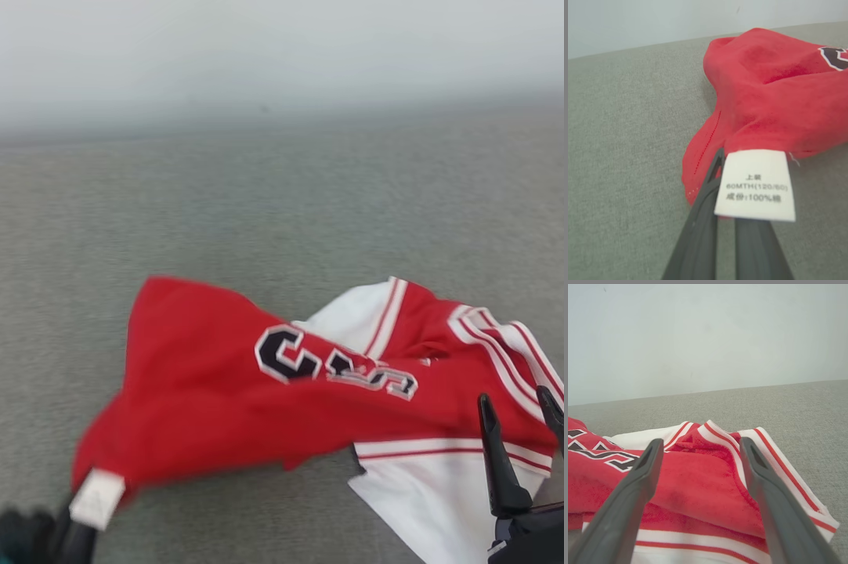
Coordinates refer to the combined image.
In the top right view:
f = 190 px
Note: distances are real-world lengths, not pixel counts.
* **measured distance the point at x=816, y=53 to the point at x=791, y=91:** 8.4 cm
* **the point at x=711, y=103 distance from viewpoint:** 22.2 cm
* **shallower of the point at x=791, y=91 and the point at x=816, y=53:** The point at x=791, y=91
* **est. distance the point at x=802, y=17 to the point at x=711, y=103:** 56.5 cm
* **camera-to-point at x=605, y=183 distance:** 16.9 cm
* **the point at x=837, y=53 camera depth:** 17.6 cm
